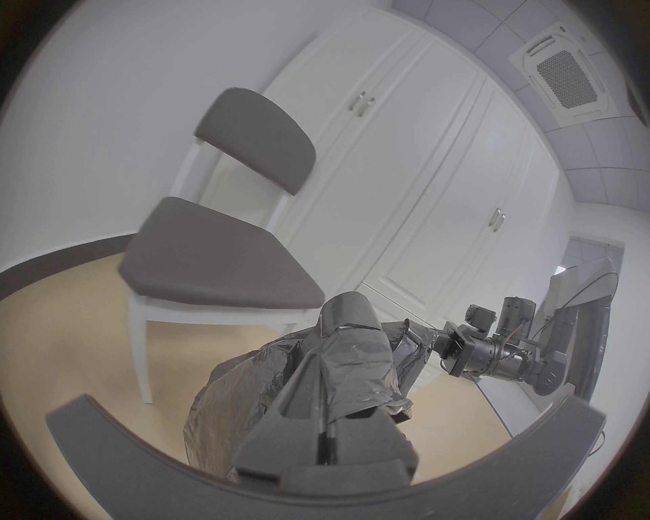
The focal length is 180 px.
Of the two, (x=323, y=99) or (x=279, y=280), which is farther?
(x=323, y=99)

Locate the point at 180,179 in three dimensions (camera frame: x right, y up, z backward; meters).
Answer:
(-0.390, 0.219, -0.364)

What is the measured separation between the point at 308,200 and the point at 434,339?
0.60 metres

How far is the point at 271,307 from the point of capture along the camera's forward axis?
296 mm

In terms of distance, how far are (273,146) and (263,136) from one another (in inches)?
1.63

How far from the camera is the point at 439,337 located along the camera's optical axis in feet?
0.69

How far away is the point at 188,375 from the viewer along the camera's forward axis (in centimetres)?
39.3

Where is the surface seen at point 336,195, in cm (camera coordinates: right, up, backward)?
(4.3, 24.8, -64.5)

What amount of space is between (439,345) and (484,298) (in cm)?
87.2

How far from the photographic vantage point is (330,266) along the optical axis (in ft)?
2.34

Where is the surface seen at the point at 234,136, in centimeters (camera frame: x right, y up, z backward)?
(-24.6, 33.9, -38.6)

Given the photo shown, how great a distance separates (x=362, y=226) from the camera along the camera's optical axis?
67.1cm

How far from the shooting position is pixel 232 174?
635 millimetres

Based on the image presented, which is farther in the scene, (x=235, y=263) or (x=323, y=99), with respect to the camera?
(x=323, y=99)

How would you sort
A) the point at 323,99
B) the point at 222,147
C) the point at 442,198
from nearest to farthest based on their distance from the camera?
1. the point at 222,147
2. the point at 323,99
3. the point at 442,198

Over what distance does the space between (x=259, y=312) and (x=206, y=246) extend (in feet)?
0.51

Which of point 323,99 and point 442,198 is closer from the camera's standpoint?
point 323,99

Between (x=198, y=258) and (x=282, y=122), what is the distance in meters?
0.48

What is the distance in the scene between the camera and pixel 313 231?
681mm

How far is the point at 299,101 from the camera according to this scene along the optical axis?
55.3 centimetres

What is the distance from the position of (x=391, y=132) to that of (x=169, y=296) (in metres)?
0.82

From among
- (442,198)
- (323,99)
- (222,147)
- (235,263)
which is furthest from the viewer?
(442,198)

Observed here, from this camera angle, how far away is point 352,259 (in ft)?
2.30
